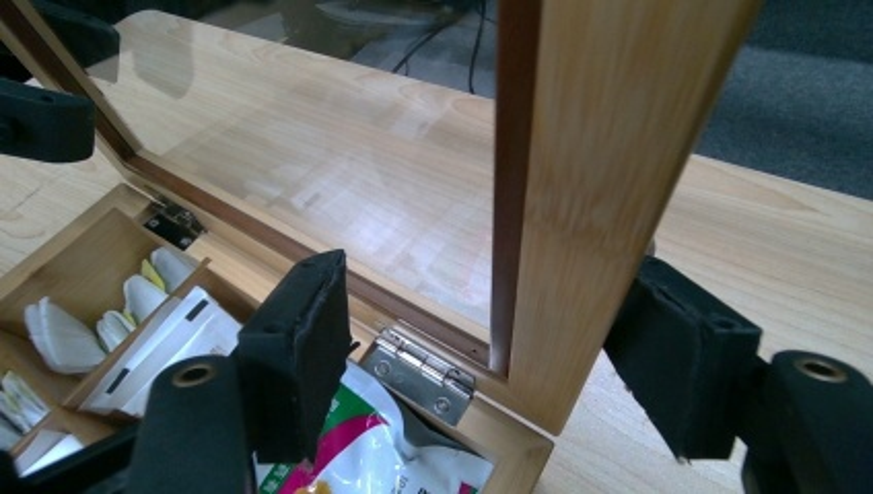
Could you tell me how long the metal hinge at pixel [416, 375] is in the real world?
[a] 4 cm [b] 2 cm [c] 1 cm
[a] 4 cm
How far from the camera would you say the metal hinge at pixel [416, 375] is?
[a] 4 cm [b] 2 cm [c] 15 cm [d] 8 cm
[c] 15 cm
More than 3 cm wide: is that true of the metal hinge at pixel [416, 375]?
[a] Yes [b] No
[b] No
